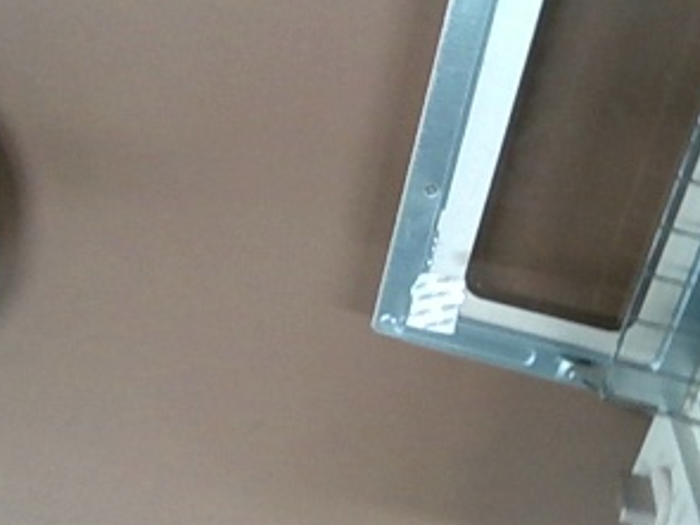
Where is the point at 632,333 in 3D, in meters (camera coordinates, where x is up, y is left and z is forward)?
(-0.035, -0.140, 0.461)

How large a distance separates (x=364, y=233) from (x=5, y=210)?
0.207 m

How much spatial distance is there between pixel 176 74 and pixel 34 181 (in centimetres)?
10.8

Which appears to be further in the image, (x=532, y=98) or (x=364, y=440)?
(x=364, y=440)

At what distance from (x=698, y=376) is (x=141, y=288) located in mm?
306

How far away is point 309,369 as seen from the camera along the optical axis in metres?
0.541

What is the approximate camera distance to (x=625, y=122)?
1.512 ft

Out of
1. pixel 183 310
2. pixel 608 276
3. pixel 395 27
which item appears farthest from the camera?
pixel 183 310

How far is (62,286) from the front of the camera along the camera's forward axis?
0.537 m

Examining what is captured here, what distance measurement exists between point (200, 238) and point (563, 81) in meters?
0.213

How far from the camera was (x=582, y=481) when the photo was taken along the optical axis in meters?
0.551

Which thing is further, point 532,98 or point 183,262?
point 183,262

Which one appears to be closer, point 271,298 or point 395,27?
point 395,27

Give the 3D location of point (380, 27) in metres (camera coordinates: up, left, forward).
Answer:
(0.117, -0.015, 0.454)

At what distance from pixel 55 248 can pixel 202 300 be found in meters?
0.091

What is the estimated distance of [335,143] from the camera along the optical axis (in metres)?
0.482

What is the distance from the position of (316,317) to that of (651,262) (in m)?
0.188

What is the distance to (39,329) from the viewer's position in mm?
551

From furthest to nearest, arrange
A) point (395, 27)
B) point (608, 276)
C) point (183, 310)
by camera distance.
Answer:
point (183, 310), point (608, 276), point (395, 27)

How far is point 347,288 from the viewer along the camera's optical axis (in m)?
0.516

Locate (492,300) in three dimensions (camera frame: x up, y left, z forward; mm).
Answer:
(-21, -78, 510)

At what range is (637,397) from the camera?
0.469 meters

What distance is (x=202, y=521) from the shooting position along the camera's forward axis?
59.8 cm
